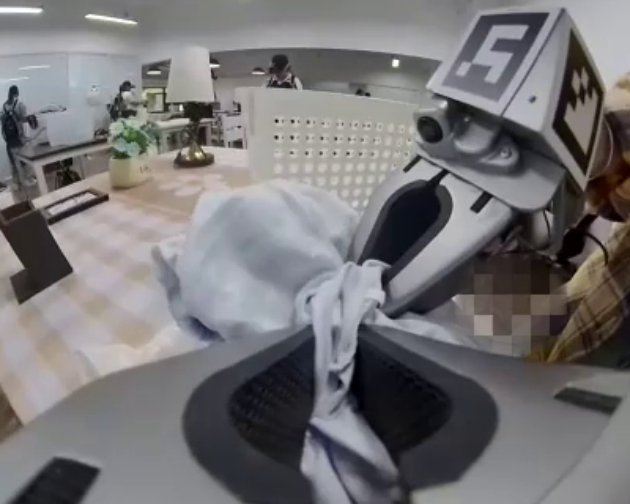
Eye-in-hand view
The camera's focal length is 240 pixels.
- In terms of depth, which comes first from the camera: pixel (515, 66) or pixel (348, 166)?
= pixel (515, 66)
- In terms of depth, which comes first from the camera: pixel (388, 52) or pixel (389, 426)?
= pixel (389, 426)
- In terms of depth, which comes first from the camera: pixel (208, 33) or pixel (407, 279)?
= pixel (407, 279)
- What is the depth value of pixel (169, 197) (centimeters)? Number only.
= 48.2
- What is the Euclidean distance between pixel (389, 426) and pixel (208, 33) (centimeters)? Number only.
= 604.0
